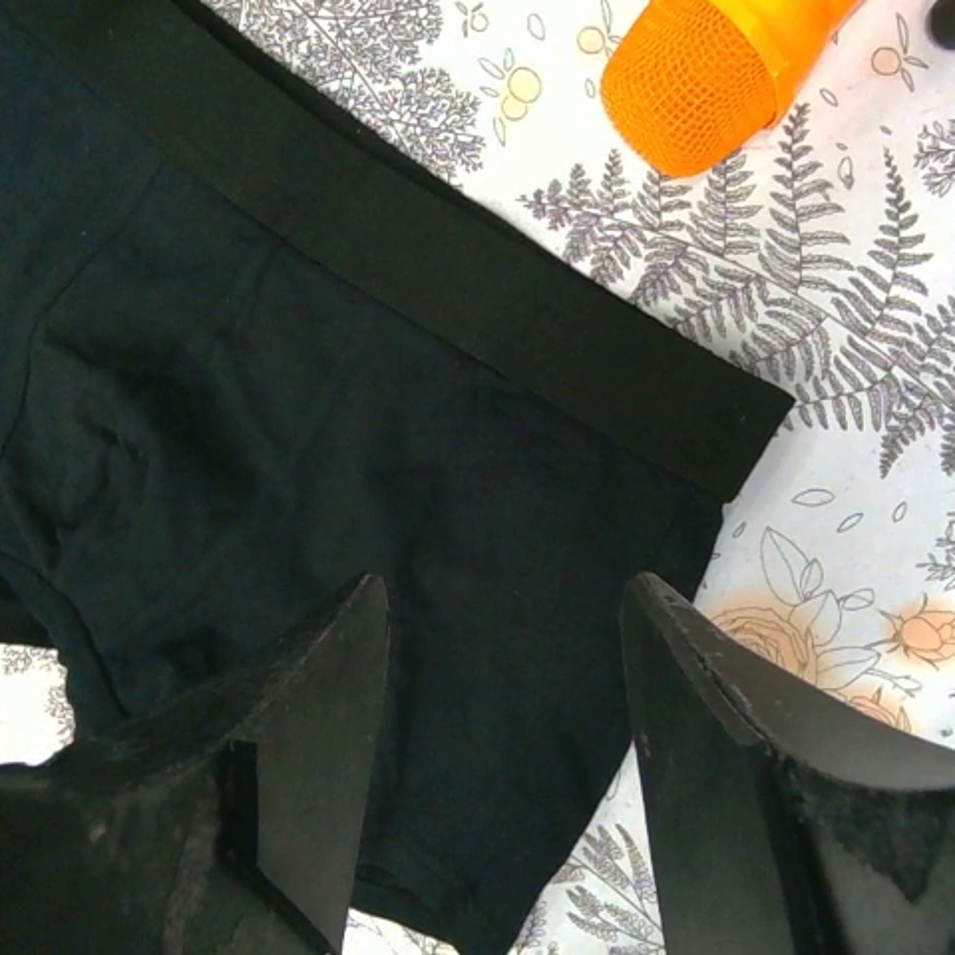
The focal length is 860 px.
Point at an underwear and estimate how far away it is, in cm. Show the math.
Location: (174, 377)
Endpoints: (44, 645), (379, 142)
Size in the image = sqrt((379 - 44)^2 + (645 - 142)^2) = 604 px
Physical size: about 20.1 cm
Distance from the camera = focal length * physical size / size in the image = 860 * 20.1 / 604 = 28.6 cm
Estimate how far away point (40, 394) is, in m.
0.287
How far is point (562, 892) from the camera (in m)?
0.285
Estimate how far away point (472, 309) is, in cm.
26.7
